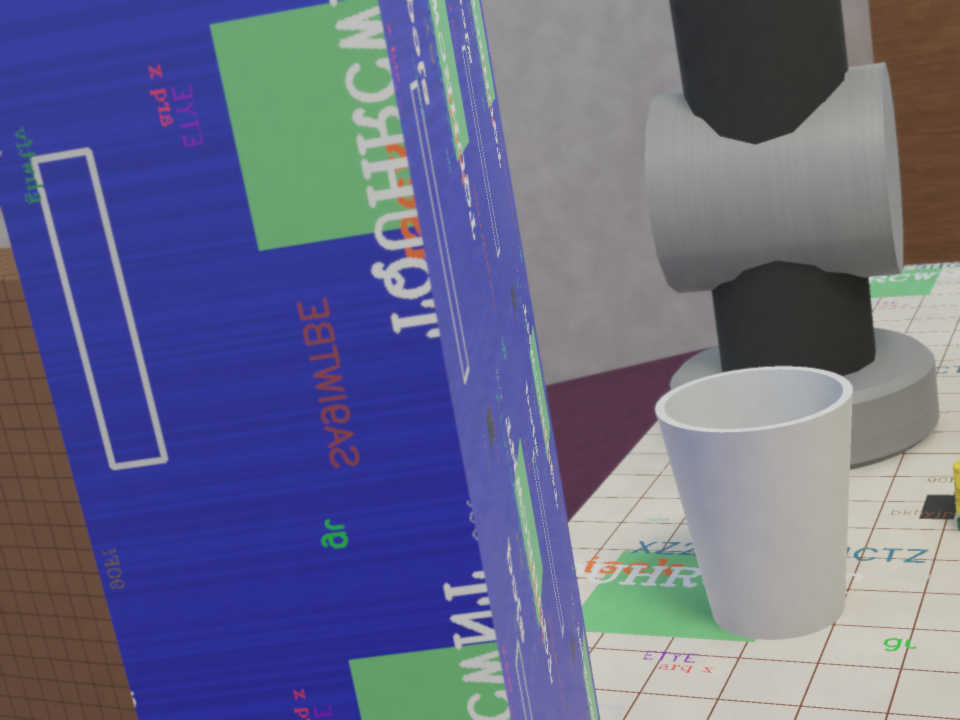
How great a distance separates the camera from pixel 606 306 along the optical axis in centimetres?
318.2

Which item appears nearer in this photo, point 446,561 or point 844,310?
point 446,561

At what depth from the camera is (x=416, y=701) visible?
7.97 inches

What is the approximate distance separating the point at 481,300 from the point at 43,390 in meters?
1.07

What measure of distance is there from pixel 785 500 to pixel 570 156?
2.69m

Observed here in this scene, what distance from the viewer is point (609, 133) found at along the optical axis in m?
3.09

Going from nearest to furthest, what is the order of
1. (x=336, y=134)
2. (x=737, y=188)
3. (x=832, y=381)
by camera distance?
(x=336, y=134) → (x=832, y=381) → (x=737, y=188)

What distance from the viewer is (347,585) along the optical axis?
0.649 ft

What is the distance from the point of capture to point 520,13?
298.2 centimetres

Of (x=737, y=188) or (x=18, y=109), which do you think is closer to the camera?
(x=18, y=109)

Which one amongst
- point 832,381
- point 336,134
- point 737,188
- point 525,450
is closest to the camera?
point 336,134

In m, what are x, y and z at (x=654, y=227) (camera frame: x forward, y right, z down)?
(0.591, 0.076, -0.058)

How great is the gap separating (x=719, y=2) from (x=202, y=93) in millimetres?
413

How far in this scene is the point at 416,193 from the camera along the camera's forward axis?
0.603 feet

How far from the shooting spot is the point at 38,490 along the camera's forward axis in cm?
128.3

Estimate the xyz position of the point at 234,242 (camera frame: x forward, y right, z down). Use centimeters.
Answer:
(18.4, -3.3, -1.6)

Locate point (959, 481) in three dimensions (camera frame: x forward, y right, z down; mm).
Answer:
(505, 179, 45)

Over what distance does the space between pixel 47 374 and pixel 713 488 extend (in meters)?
0.29

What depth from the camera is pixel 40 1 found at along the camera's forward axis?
0.18 metres

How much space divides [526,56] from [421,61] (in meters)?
2.87

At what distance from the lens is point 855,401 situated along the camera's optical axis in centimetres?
57.8

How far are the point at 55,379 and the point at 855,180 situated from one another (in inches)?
16.95

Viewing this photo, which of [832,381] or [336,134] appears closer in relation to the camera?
[336,134]
